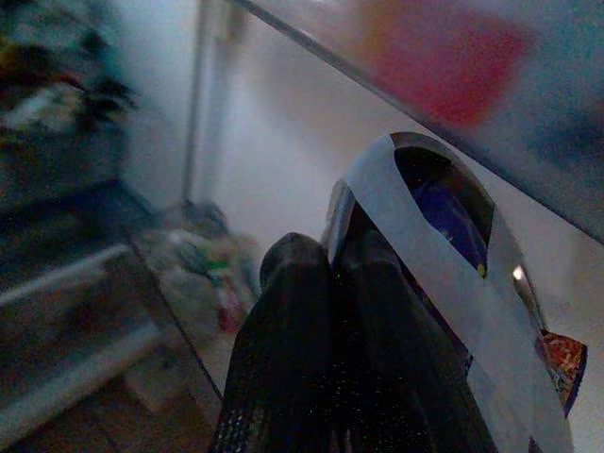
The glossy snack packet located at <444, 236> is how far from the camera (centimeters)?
~13.2 cm
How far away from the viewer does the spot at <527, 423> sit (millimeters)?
~118 mm
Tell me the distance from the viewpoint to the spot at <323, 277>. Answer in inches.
~2.9 in
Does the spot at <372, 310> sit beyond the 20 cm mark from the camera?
no
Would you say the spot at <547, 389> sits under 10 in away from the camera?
yes
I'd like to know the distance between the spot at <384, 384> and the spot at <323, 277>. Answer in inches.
~0.9 in
